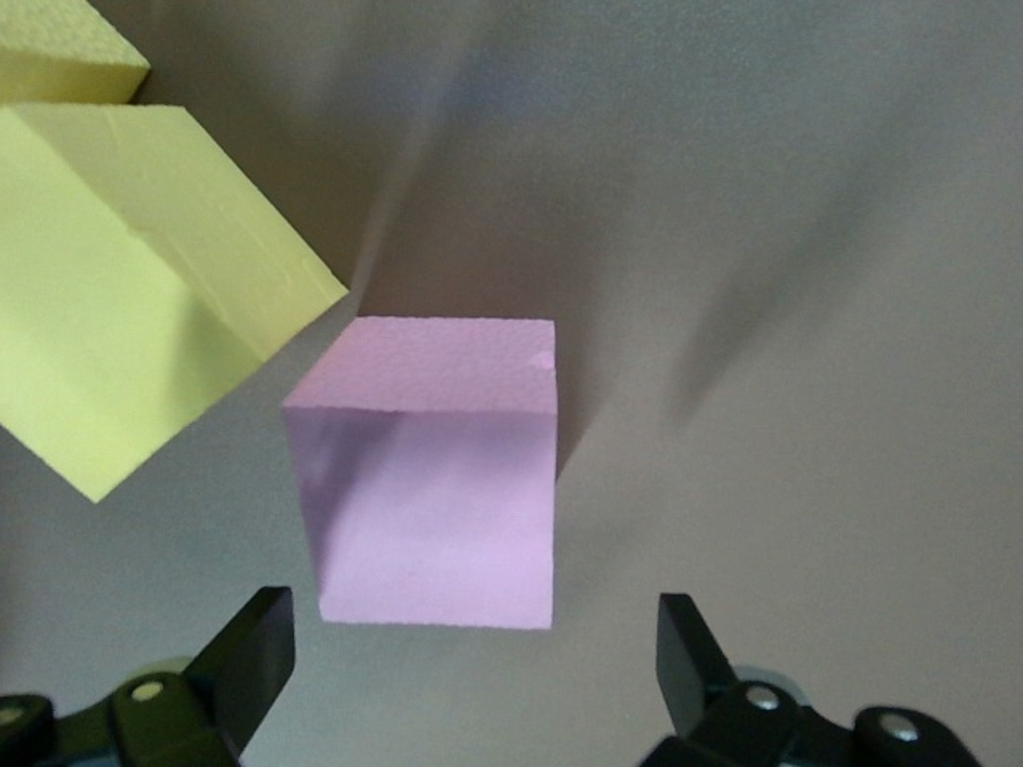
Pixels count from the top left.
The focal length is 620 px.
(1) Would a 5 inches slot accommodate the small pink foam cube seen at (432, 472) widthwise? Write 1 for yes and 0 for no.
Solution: 1
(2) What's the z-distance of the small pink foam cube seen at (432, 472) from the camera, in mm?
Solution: Close to 133 millimetres.
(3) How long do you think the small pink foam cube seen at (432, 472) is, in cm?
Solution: Somewhere around 8.2 centimetres.
